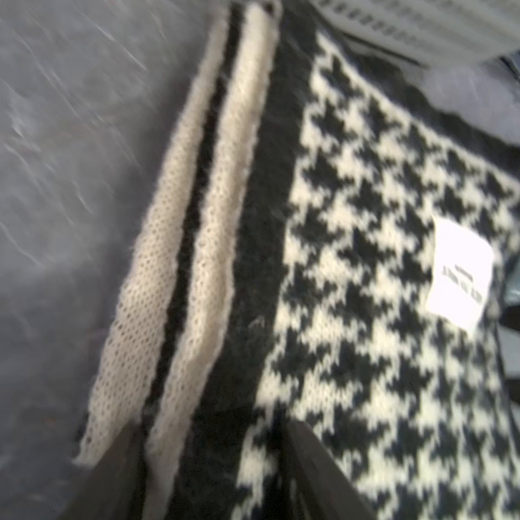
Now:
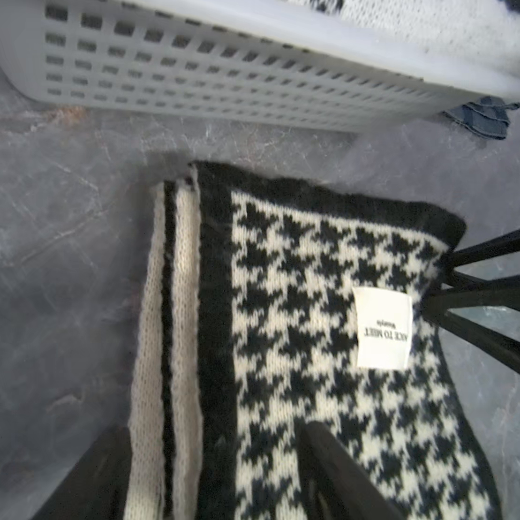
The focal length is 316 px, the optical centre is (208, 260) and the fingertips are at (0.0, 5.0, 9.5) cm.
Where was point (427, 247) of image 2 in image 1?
out of view
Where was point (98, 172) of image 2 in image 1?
[148, 48]
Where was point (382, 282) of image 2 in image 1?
[466, 222]
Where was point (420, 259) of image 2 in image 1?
[511, 215]
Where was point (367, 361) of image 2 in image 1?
[437, 308]
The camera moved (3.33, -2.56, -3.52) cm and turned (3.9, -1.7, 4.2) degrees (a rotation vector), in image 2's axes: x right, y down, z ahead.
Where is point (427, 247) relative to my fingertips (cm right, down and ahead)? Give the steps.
Same point in image 1: out of view, so can't triangulate
Estimated depth ≈ 21.4 cm
Right of the camera = (x - centre x) × depth / focal length = (427 - 208) × 21.4 / 316 = 14.8 cm
Down from the camera = (y - centre y) × depth / focal length = (247 - 260) × 21.4 / 316 = -0.9 cm
From the fingertips = (right, down, depth) - fingertips = (14.8, -0.9, 21.4) - (0.0, 5.0, 9.5) = (14.8, -5.9, 11.9) cm
Between the fingers? no
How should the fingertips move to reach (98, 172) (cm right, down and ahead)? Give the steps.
Same point in image 1: (148, 48)
Lens distortion: small
Without the rotation = (148, 48) rotated by (-3.9, 1.7, -4.2) degrees = (146, 83)
Disparity in y = 83 - 172 = -89 px
Pixels from centre = 83 - 260 = -177 px
Depth = (focal length × move down - pixels from centre × move ahead) / disparity = (316 × (-2.56) - (-177) × (-3.52)) / (-89) = (-808.96 - 623.04) / (-89) = -1432 / (-89) = 16.1 cm
Right of the camera ≈ -5.6 cm
Down from the camera ≈ -4.2 cm
From the fingertips = (right, down, depth) - fingertips = (-5.6, -4.2, 16.1) - (0.0, 5.0, 9.5) = (-5.6, -9.2, 6.6) cm
Between the fingers? no
